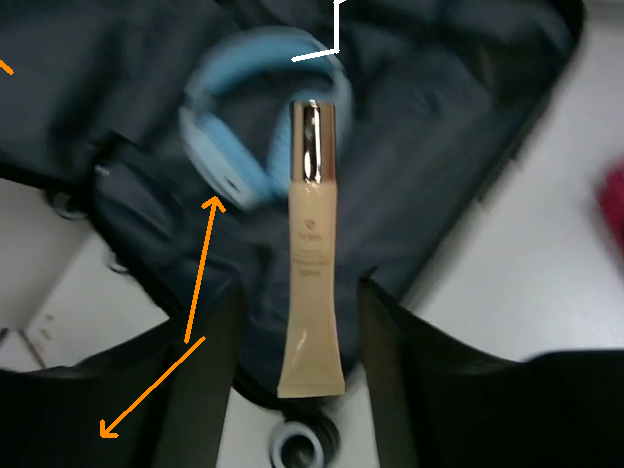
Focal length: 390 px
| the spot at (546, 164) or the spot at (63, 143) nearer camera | spot at (546, 164) |
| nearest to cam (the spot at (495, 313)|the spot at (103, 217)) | spot at (495, 313) |
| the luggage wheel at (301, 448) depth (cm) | 33 |
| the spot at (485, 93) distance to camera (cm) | 38 |
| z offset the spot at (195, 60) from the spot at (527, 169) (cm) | 12 |
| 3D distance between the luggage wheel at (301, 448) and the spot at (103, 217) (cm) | 33 |
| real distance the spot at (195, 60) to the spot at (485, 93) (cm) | 35 |
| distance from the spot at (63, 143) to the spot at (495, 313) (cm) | 53 |
